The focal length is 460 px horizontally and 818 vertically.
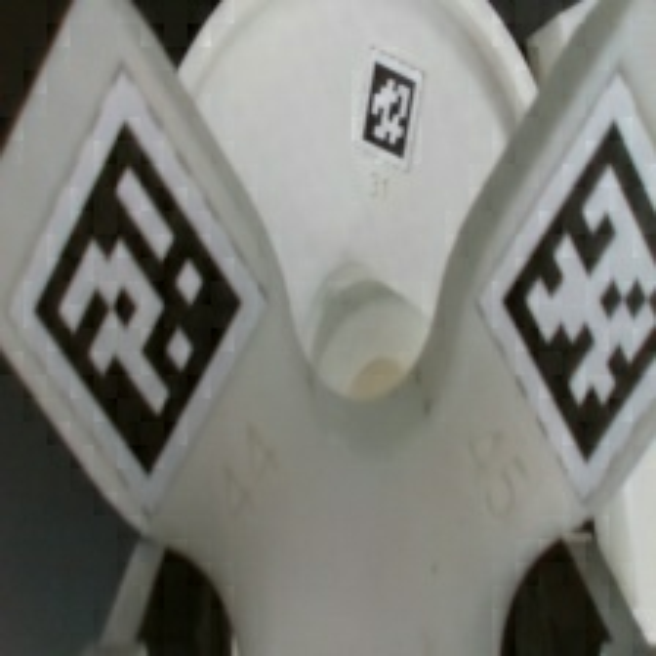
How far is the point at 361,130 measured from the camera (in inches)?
8.26

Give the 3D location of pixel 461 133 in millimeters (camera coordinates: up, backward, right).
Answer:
(49, -212, 59)

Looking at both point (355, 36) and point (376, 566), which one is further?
point (355, 36)

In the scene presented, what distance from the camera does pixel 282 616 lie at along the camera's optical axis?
0.072 metres

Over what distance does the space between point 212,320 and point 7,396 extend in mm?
198

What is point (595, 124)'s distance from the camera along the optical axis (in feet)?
0.191

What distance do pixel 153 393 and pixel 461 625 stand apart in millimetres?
50

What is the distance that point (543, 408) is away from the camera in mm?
65

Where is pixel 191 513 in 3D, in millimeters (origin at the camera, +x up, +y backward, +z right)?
(-16, -68, -21)

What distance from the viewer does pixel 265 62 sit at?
0.670 ft

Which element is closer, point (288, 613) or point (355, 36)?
point (288, 613)

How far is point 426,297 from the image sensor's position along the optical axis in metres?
0.217

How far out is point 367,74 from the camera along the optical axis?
8.19 inches

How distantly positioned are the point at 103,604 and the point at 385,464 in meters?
0.199

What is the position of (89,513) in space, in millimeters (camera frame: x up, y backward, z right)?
(-50, -214, -112)

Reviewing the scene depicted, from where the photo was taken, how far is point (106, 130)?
0.188ft

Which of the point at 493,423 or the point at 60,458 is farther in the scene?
the point at 60,458

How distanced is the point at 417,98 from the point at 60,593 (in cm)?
20.9

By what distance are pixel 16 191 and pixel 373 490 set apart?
2.06 inches

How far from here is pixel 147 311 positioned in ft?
0.201

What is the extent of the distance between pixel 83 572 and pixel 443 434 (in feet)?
0.679
